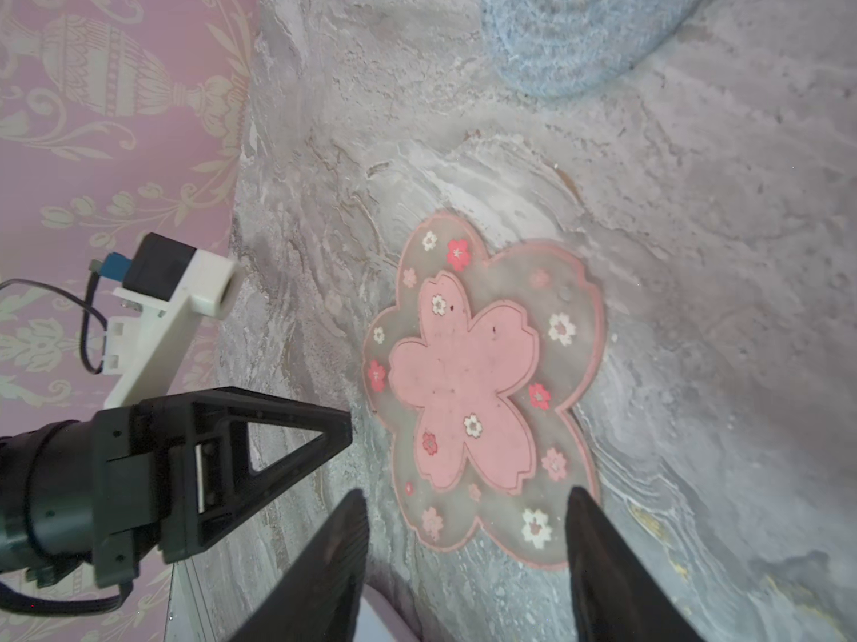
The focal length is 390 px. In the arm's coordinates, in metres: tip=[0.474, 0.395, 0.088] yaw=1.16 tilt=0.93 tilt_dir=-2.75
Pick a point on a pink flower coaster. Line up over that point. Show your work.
Pink flower coaster: at (485, 348)
Where the gripper would land: (582, 453)
Offset right in the image ≈ -0.045 m
Offset up in the image ≈ 0.036 m
Image right, in the arm's axes = (cos(yaw), sin(yaw)) = (cos(1.16), sin(1.16)) = (0.399, 0.917)
Image up, in the arm's axes = (-sin(yaw), cos(yaw)) = (-0.917, 0.399)
Move = offset right * image right + offset up * image up = -0.045 * (0.399, 0.917) + 0.036 * (-0.917, 0.399) = (-0.051, -0.027) m
New position = tip + move = (0.474, 0.395) + (-0.051, -0.027) = (0.423, 0.368) m
Length of the move = sqrt((-0.051)^2 + (-0.027)^2) = 0.058 m
Lined up before the move (within 0.02 m)? 0.058 >= 0.02, so no
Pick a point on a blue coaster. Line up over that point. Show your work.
Blue coaster: at (576, 15)
Where the gripper would land: (582, 453)
Offset right in the image ≈ 0.011 m
Offset up in the image ≈ 0.152 m
Image right, in the arm's axes = (cos(yaw), sin(yaw)) = (cos(1.16), sin(1.16)) = (0.399, 0.917)
Image up, in the arm's axes = (-sin(yaw), cos(yaw)) = (-0.917, 0.399)
Move = offset right * image right + offset up * image up = 0.011 * (0.399, 0.917) + 0.152 * (-0.917, 0.399) = (-0.135, 0.071) m
New position = tip + move = (0.474, 0.395) + (-0.135, 0.071) = (0.339, 0.466) m
Length of the move = sqrt((-0.135)^2 + 0.071^2) = 0.153 m
Lined up before the move (within 0.02 m)? 0.153 >= 0.02, so no
